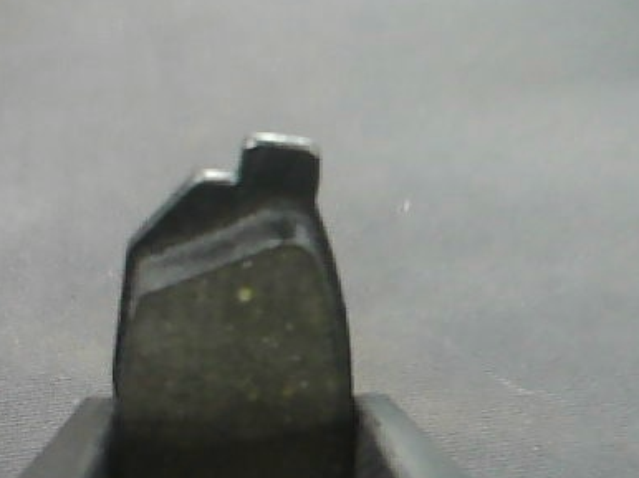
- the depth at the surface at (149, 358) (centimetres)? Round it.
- 11 cm
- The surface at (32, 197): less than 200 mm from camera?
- no
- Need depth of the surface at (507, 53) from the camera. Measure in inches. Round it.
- 28 in
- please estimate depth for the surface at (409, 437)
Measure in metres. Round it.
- 0.11 m
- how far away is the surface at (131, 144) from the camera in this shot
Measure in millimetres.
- 569 mm
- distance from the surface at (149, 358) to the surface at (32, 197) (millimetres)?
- 438 mm
